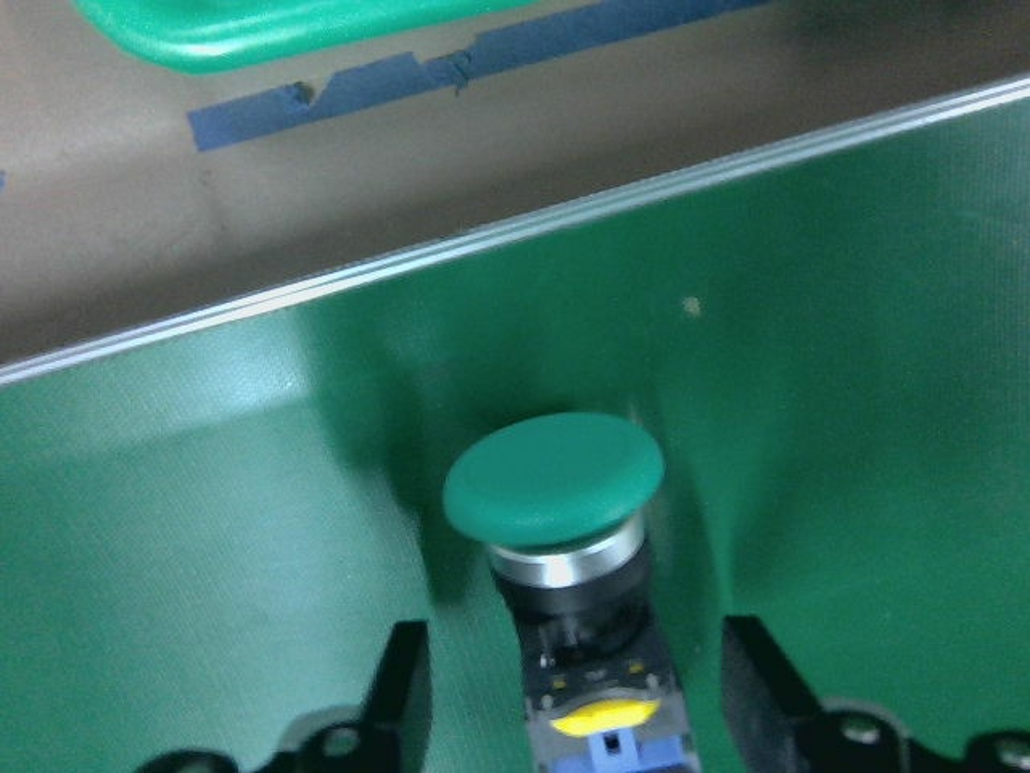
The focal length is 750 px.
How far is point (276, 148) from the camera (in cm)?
19.1
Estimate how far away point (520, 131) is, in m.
0.193
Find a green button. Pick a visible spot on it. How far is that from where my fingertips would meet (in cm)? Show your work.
Where the fingertips would meet: pixel (573, 656), depth ≈ 16.0 cm
Green button: pixel (552, 479), depth ≈ 14.6 cm
Forward = object depth − fingertip depth = 14.6 − 16.0 = -1.4 cm
Right of the fingertips ≈ -0.5 cm
Down from the fingertips ≈ -4.0 cm
Total distance = √(forward² + right² + down²) = √((-1.4)² + (-0.5)² + (-4.0)²) = 4.3 cm
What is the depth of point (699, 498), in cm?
15.9
